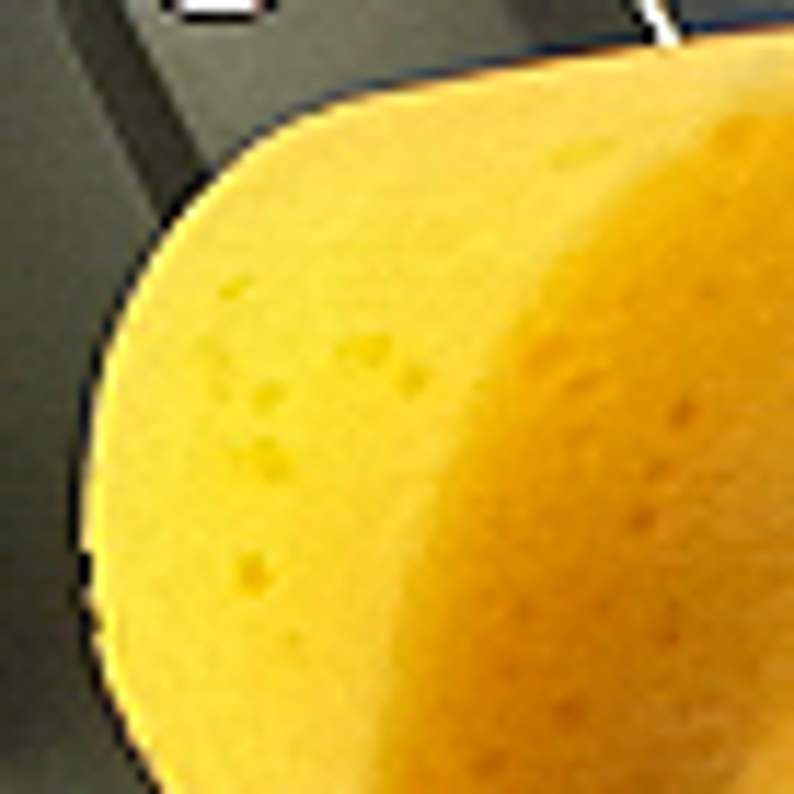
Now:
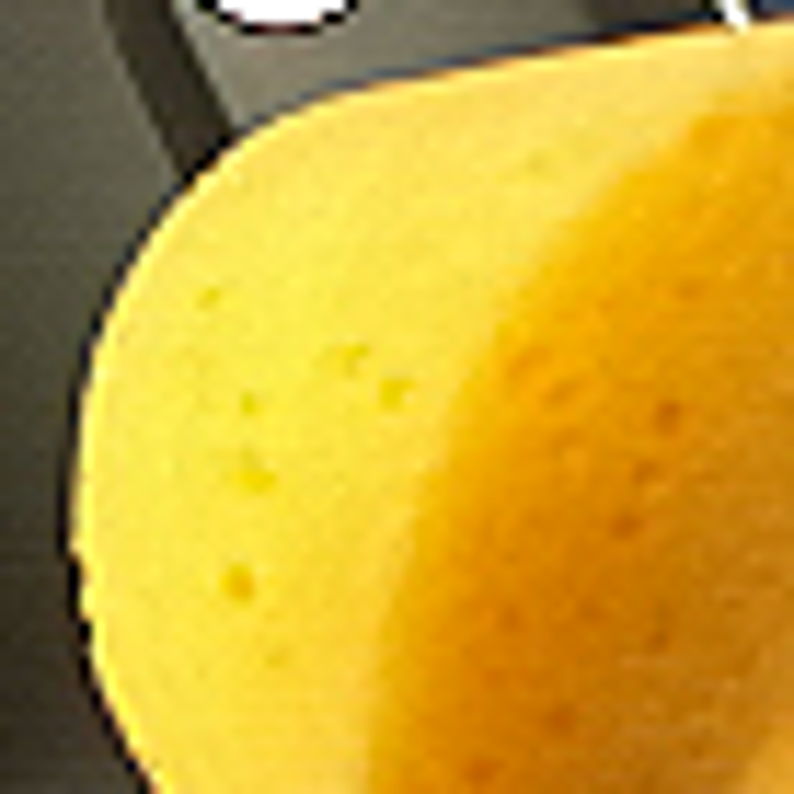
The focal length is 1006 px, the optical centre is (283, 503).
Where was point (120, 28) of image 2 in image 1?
[72, 20]
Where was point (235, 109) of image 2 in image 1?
[183, 99]
